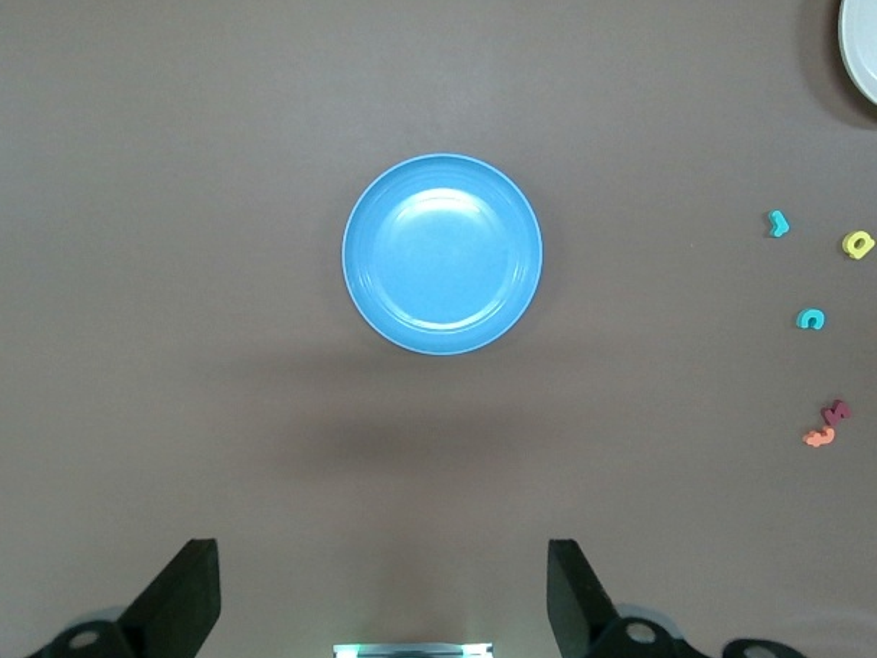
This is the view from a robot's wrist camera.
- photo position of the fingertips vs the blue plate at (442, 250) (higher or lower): lower
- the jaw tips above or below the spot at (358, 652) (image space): above
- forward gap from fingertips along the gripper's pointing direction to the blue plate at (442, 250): 41.4 centimetres
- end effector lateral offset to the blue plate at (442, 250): 3.2 centimetres right
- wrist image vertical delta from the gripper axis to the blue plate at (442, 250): 11.7 centimetres up
